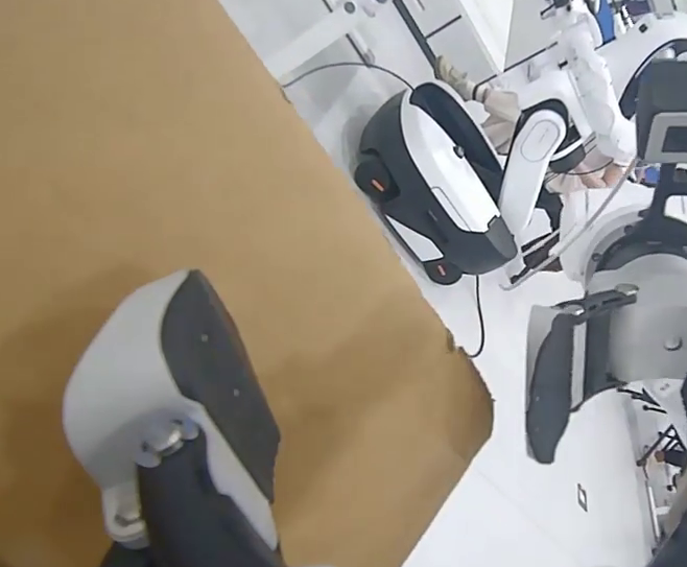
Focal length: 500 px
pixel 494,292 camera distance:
2.363 meters
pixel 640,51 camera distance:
1.305 meters
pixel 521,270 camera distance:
2.572 meters
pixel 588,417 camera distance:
2.861 meters
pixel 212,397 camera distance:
0.098 meters
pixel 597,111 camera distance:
1.213 meters
